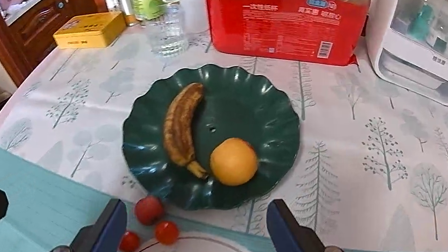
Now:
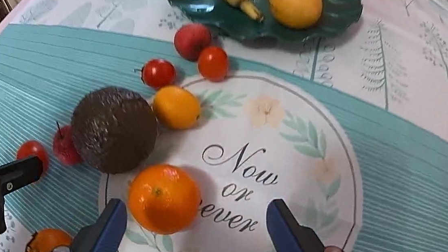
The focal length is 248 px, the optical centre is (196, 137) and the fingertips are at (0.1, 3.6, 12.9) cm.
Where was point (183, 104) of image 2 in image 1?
out of view
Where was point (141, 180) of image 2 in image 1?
out of view
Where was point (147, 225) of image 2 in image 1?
out of view
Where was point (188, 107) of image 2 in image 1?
out of view
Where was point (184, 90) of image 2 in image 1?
out of view
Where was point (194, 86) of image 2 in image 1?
[153, 248]
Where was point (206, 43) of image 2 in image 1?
[159, 215]
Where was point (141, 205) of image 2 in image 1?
out of view
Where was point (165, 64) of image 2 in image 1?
[130, 235]
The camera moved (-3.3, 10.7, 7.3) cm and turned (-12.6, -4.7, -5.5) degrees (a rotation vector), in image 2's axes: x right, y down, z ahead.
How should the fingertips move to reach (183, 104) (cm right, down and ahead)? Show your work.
Match in image 1: out of view, so can't triangulate
Depth ≈ 17.8 cm
Right of the camera = (x - centre x) × depth / focal length = (183 - 196) × 17.8 / 248 = -0.9 cm
Down from the camera = (y - centre y) × depth / focal length = (104 - 137) × 17.8 / 248 = -2.4 cm
Offset = (right, down, depth) - fingertips = (-0.9, -2.4, 17.8) - (0.1, 3.6, 12.9) = (-1.0, -6.0, 4.9) cm
Between the fingers? no
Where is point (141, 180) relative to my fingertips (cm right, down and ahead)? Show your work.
Match in image 1: out of view, so can't triangulate
Depth ≈ 14.9 cm
Right of the camera ≈ -3.4 cm
Down from the camera ≈ 2.7 cm
Offset = (right, down, depth) - fingertips = (-3.4, 2.7, 14.9) - (0.1, 3.6, 12.9) = (-3.5, -0.9, 2.0) cm
Between the fingers? no
